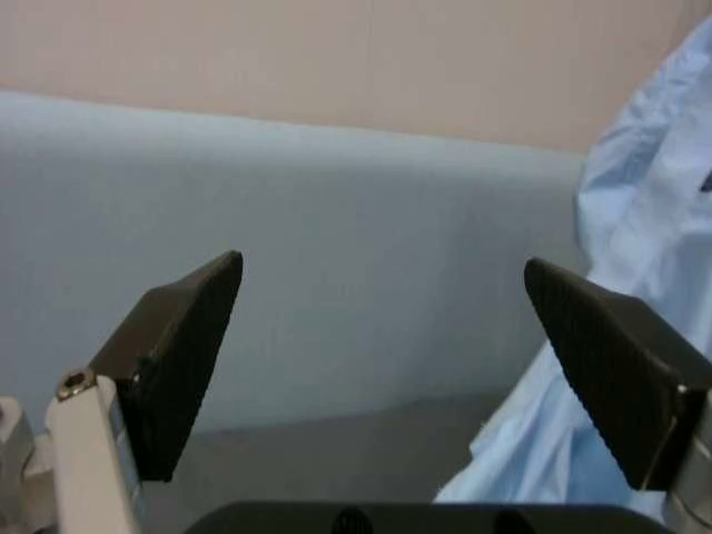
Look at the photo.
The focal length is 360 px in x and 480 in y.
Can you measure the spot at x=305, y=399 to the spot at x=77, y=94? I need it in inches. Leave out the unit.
20
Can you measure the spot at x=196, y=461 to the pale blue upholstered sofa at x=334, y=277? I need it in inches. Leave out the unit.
12
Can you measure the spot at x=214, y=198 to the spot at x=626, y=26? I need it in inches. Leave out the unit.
34
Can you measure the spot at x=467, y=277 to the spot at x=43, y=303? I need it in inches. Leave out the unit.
27
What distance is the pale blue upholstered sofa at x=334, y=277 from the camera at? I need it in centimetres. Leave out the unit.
61
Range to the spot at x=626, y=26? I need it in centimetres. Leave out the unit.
75
